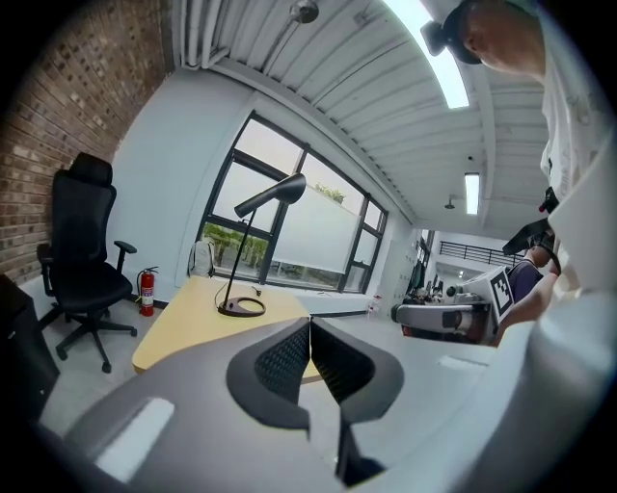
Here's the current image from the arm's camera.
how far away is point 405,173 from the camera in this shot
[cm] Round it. About 225 cm
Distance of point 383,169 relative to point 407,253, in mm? About 1902 mm
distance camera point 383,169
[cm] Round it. About 242 cm
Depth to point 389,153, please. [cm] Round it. About 195 cm
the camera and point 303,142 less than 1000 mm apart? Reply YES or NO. NO
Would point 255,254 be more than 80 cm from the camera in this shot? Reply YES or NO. YES
